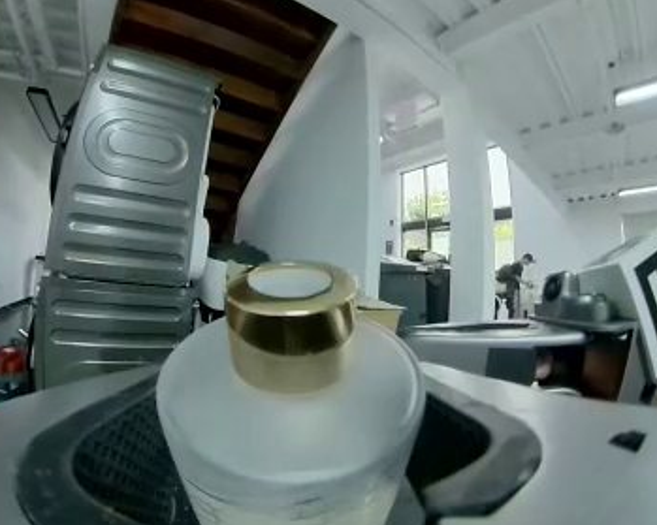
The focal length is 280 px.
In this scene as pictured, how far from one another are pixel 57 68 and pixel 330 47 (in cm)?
209.1

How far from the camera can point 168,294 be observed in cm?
84.2

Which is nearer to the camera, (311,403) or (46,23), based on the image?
(311,403)

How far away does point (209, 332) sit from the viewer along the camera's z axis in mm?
92

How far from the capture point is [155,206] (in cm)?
80.2

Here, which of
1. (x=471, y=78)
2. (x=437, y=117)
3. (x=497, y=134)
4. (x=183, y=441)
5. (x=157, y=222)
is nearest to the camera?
(x=183, y=441)

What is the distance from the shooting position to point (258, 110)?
1.797 metres

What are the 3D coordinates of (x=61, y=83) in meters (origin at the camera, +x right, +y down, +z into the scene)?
(-2.209, -1.490, 1.459)

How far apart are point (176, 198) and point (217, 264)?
64.7cm

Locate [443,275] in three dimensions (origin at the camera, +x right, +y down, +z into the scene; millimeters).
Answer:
(816, 100, 2004)

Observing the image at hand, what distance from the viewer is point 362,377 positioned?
0.079 metres

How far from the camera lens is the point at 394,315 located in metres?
1.106

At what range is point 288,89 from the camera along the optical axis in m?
1.740

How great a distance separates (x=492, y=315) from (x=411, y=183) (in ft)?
20.317

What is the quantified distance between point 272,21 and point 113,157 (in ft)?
4.201

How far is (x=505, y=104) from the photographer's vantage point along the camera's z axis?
2314 millimetres

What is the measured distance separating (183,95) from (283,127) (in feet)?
4.286

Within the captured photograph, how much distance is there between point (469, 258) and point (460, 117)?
99.8 cm

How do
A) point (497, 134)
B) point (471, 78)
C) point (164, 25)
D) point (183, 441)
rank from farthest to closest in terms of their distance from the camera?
point (497, 134), point (471, 78), point (164, 25), point (183, 441)

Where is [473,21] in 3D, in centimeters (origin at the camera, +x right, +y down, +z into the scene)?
(99.0, -148.0, 137.9)

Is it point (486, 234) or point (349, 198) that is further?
point (486, 234)

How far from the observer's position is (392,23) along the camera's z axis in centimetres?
128.7

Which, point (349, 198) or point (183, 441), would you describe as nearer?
point (183, 441)
